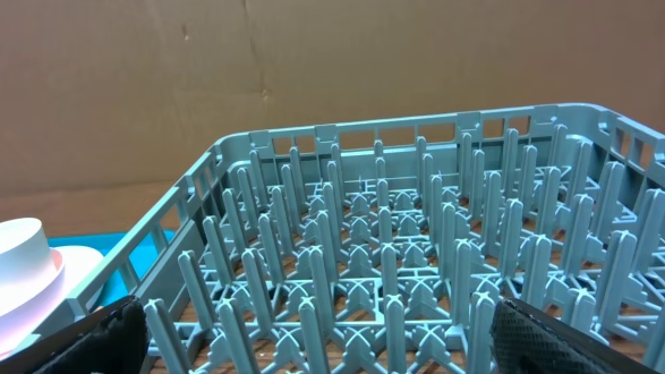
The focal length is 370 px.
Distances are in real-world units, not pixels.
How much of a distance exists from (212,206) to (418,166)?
10.49 inches

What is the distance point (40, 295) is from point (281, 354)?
23.1 centimetres

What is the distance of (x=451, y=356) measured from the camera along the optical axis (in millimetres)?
276

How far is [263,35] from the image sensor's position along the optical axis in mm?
541

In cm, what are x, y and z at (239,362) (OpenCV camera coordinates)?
(-6.4, 12.1, 25.2)

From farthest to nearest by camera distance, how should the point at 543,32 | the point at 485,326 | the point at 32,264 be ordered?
the point at 543,32 > the point at 32,264 > the point at 485,326

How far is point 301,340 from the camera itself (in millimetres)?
291

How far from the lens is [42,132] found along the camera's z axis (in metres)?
0.622

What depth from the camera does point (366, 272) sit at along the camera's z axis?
0.366m

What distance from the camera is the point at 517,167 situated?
0.472 meters

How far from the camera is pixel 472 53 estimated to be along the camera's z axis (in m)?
0.540

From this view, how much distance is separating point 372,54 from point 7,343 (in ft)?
1.747

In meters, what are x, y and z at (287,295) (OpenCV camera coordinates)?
(-0.043, 0.103, 0.350)

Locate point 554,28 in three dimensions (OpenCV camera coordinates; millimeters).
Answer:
(313, -223, 522)

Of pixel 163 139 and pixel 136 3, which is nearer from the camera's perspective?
pixel 136 3

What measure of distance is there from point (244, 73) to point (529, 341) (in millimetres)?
559

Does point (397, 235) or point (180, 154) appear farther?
point (180, 154)

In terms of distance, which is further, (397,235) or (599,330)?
(397,235)

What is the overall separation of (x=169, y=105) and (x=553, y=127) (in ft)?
1.850

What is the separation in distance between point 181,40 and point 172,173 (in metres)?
0.230

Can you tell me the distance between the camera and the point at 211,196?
0.450m

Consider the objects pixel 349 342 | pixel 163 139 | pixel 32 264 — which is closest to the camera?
pixel 349 342

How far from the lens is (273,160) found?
521mm
